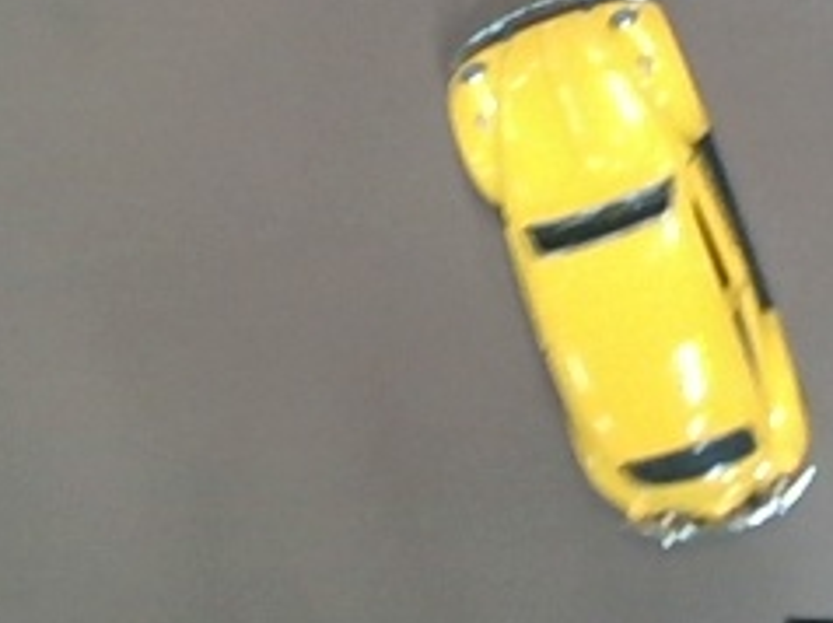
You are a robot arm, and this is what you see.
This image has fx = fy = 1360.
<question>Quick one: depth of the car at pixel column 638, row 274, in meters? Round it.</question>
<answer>The camera is 0.24 meters from the car at pixel column 638, row 274.</answer>
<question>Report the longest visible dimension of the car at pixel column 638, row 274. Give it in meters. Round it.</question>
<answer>0.11 meters end to end.</answer>
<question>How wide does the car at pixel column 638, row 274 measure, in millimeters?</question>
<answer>42 millimeters wide.</answer>
